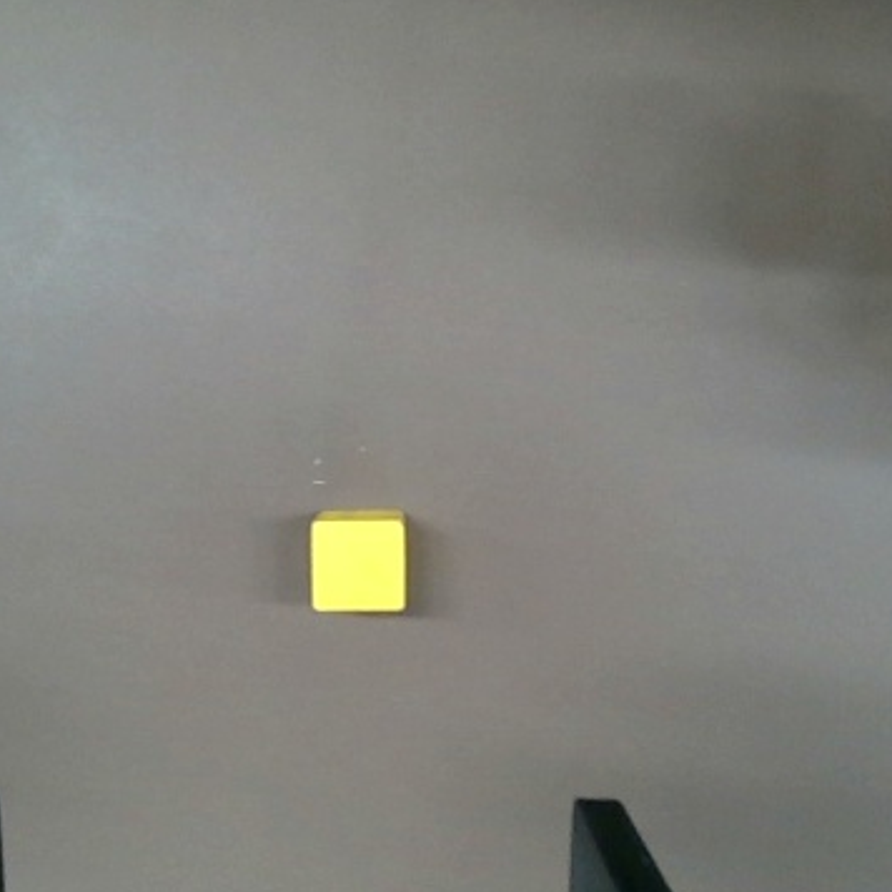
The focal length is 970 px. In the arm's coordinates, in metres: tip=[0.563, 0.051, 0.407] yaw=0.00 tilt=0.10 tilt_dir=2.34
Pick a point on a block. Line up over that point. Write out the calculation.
Block: at (359, 565)
Where the gripper would land: (379, 551)
Gap right in the picture ≈ -0.011 m
Gap up in the picture ≈ -0.008 m
Picture right, in the arm's axes = (cos(yaw), sin(yaw)) = (cos(0.00), sin(0.00)) = (1.000, 0.000)
Picture up, in the arm's axes = (-sin(yaw), cos(yaw)) = (0.000, 1.000)
Move = gap right · picture right + gap up · picture up = -0.011 · (1.000, 0.000) + (-0.008) · (0.000, 1.000) = (-0.011, -0.008) m
Target = tip + move = (0.563, 0.051) + (-0.011, -0.008) = (0.552, 0.043) m
Distance to move = √((-0.011)² + (-0.008)²) = 0.014 m
Already lined up (within 0.02 m)? 0.014 < 0.02, so yes
